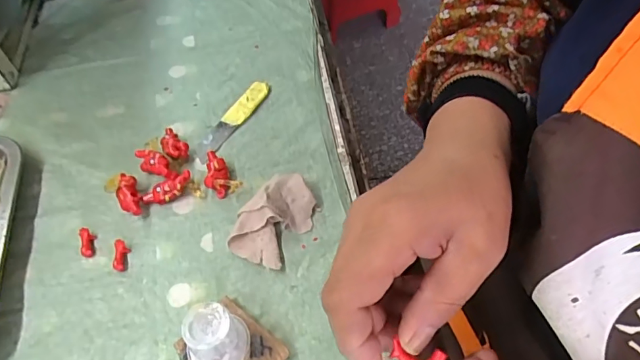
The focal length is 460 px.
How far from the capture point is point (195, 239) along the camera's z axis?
35.8cm

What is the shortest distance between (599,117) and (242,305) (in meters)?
0.25

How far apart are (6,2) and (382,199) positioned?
0.51 metres

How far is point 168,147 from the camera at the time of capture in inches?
15.58

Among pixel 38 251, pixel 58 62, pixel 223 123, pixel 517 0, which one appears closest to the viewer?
pixel 517 0

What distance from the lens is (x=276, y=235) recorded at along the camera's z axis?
351 mm

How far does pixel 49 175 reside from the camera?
39.7 centimetres

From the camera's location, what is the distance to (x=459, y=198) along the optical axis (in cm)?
22.3

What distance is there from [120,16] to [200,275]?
32.7 centimetres

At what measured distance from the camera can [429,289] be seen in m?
0.23

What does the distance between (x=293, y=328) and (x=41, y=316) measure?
174mm

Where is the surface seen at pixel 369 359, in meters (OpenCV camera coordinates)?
(0.025, 0.088, 0.223)

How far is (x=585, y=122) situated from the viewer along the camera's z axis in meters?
0.21

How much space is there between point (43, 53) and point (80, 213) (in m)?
0.22

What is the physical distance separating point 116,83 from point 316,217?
249 millimetres

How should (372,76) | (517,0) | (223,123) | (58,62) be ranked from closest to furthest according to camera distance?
(517,0), (223,123), (58,62), (372,76)

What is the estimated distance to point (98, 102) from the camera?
0.44 metres

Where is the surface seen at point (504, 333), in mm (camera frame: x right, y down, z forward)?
(131, 108, 315)

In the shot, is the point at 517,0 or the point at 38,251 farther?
the point at 38,251

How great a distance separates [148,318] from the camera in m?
0.32

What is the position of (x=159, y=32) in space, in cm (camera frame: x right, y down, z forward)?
(-16.9, -15.6, 49.5)

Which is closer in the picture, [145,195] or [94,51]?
[145,195]

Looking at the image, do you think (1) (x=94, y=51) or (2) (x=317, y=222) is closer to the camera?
(2) (x=317, y=222)
